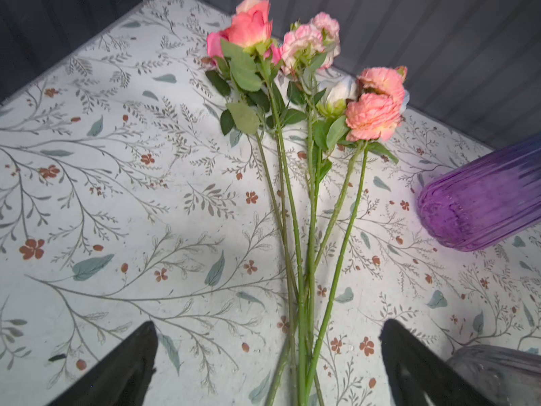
For an observer opposite the camera and looking at it, does the stem at (x=362, y=148) appear to the left of the purple-blue vase at (x=495, y=196)?
A) yes B) no
B) no

Cropping away the half of the image with the stem at (x=362, y=148), which half would be kept, right or left?
A) left B) right
A) left

To nest the purple-blue vase at (x=495, y=196) onto the coral rose at (x=373, y=116), which horizontal direction must the purple-blue vase at (x=495, y=196) move as the camera sees it: right or left?
A) left B) right
A) left

